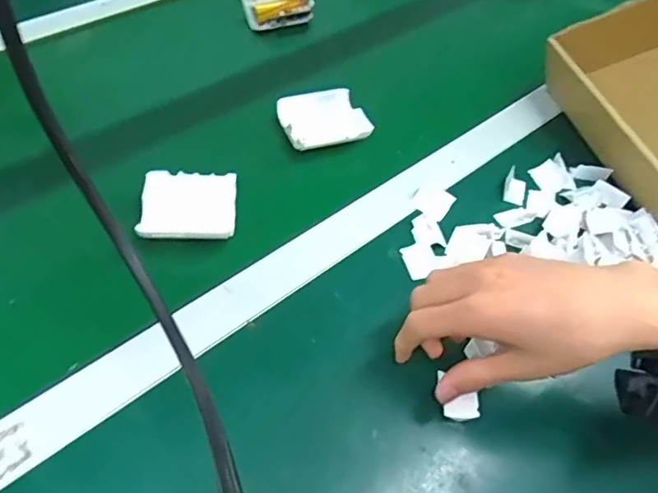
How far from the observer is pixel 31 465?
32.9cm

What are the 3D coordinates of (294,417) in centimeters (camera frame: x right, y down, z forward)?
(-2.5, 12.4, 39.3)

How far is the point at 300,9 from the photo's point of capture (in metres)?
0.649

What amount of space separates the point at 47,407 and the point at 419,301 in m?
0.266

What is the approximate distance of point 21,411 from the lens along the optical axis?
0.352 metres

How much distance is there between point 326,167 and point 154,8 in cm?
29.1

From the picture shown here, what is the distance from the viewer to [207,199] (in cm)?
45.6

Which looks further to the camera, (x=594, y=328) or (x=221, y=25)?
(x=221, y=25)

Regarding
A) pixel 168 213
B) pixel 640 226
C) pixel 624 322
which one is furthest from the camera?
pixel 640 226

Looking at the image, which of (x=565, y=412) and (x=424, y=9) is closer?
(x=565, y=412)

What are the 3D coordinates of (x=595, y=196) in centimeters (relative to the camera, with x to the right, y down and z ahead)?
(25.0, -4.7, 53.3)

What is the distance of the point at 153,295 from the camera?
229 millimetres

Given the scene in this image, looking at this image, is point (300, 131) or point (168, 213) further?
point (300, 131)

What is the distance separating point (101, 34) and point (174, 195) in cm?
28.8

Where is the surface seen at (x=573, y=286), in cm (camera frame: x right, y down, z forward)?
(14.3, 2.3, 33.3)

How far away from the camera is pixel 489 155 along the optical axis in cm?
56.6

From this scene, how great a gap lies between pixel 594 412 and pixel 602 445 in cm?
2.3

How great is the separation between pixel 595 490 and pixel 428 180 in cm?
28.4

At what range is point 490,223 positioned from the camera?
507 millimetres

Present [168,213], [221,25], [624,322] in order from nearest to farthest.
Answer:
[624,322] → [168,213] → [221,25]

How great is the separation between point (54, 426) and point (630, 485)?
40.1 centimetres

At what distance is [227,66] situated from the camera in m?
0.682

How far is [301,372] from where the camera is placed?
15.99 inches
